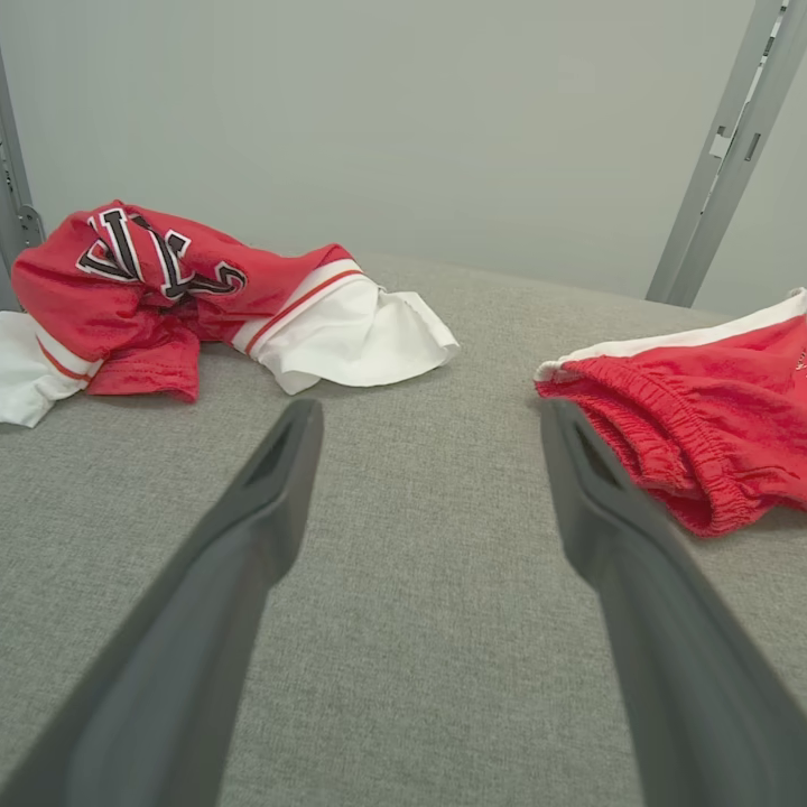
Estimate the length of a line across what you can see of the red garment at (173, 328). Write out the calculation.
Real size ≈ 9.3 cm
Opposite edges: (161, 390), (196, 223)
Size in the image = sqrt((196 - 161)^2 + (390 - 223)^2) = 171 px
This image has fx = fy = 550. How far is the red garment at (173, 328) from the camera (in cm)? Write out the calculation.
Depth = focal length * real size / size in the image = 550 * 9.3 / 171 = 29.9 cm
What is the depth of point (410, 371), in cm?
33.1
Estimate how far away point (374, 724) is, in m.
0.19
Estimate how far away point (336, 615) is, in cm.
21.6
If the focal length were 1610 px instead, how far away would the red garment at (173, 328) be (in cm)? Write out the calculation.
Depth = focal length * real size / size in the image = 1610 * 9.3 / 171 = 87.6 cm
